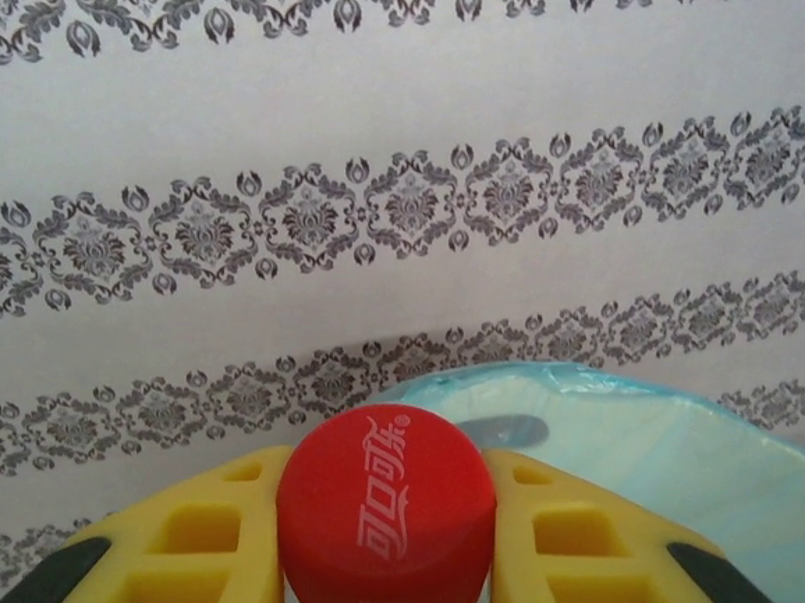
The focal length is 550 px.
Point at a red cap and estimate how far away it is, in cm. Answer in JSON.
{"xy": [385, 502], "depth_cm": 7.2}
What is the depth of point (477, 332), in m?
0.391
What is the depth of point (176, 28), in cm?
24.7
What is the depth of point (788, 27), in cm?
30.4
